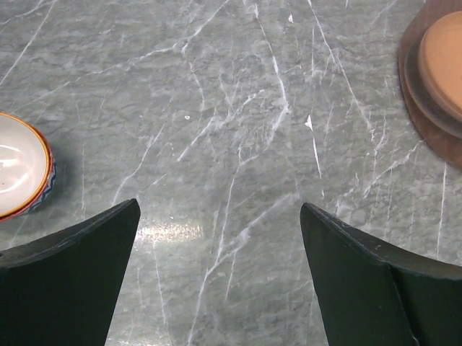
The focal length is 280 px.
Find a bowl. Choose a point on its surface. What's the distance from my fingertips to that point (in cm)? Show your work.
Where the fingertips would meet: pixel (218, 208), depth ≈ 14.9 cm
Bowl: pixel (27, 165), depth ≈ 32.2 cm
Forward = object depth − fingertip depth = 32.2 − 14.9 = 17.3 cm
Right of the fingertips ≈ -22.7 cm
Down from the fingertips ≈ -2.9 cm
Total distance = √(forward² + right² + down²) = √(17.3² + (-22.7)² + (-2.9)²) = 28.7 cm
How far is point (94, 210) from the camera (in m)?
0.349
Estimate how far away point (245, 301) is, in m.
0.334
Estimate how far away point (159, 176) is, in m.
0.370
